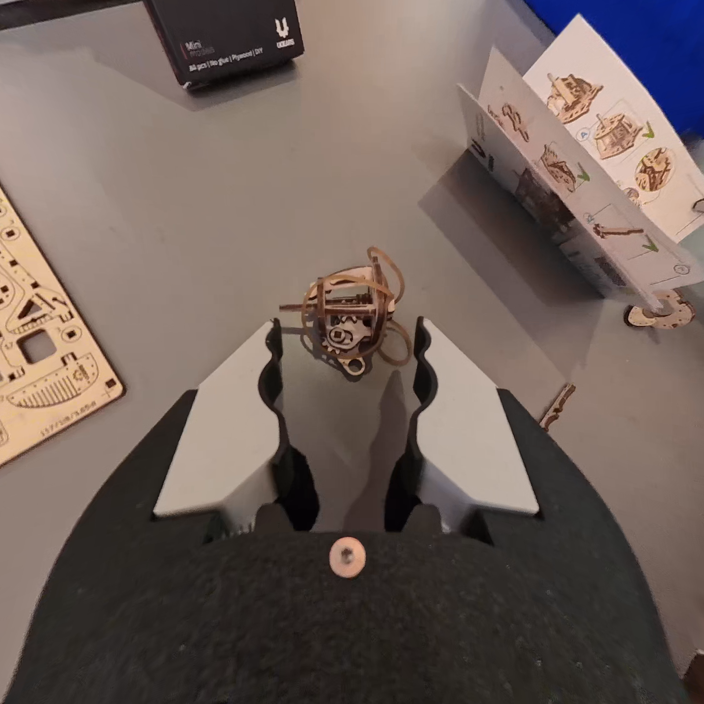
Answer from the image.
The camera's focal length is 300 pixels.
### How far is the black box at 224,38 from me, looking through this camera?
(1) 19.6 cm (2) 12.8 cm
1

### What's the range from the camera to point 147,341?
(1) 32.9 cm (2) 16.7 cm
2

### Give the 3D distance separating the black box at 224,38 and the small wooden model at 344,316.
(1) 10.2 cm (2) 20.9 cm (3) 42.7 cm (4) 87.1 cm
2

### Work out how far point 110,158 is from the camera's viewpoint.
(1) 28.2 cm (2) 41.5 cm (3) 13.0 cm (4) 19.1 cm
4

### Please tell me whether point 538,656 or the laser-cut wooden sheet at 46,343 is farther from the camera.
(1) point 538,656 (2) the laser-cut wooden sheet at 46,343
2

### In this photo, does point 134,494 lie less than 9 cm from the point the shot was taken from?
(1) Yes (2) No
1

